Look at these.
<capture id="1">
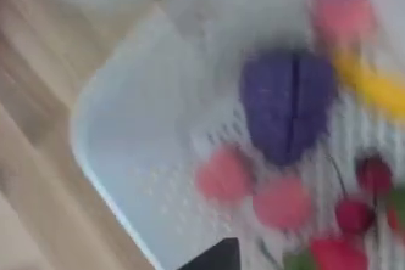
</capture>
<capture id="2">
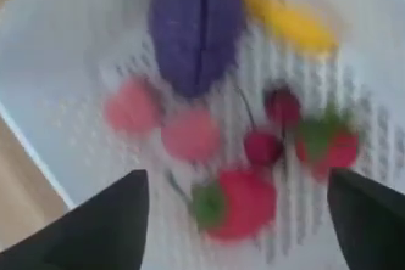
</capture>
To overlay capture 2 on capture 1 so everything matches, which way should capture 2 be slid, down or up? Down
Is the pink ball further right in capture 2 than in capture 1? No
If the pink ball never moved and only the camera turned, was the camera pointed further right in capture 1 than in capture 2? No
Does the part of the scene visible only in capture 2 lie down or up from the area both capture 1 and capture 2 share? Down
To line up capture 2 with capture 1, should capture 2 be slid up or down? Down
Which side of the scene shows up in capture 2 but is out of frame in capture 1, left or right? Right
